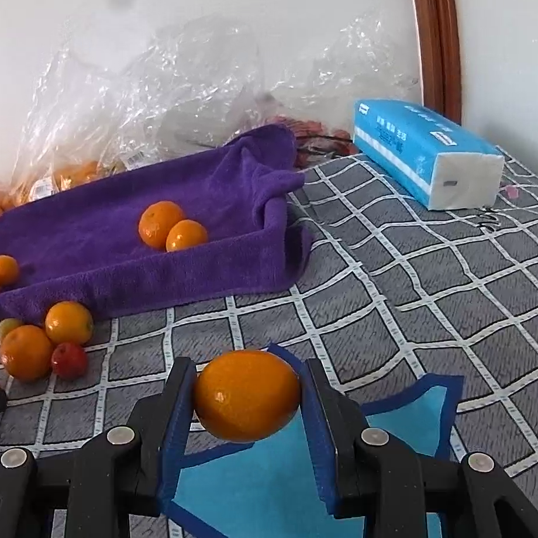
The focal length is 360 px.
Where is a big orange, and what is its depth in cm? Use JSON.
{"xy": [245, 394], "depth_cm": 9.8}
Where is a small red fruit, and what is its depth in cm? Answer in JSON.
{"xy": [70, 359], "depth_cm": 20.1}
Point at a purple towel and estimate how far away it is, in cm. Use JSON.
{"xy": [76, 246], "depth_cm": 33.5}
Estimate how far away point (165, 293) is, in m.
0.239
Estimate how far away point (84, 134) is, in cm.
44.8
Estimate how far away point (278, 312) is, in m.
0.223
